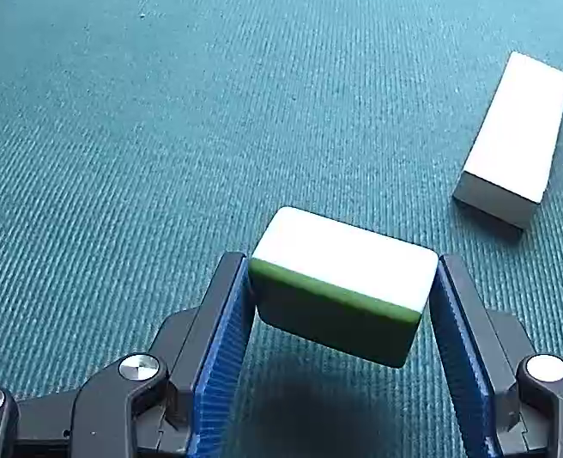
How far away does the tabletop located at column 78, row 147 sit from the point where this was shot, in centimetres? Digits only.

18.1

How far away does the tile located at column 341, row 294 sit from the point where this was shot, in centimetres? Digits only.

10.8

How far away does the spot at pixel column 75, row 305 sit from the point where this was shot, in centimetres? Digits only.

14.6

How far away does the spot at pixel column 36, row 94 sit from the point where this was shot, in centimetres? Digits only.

19.6

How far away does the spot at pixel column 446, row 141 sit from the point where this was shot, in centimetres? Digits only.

19.9

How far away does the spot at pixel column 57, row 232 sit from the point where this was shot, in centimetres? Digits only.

15.9

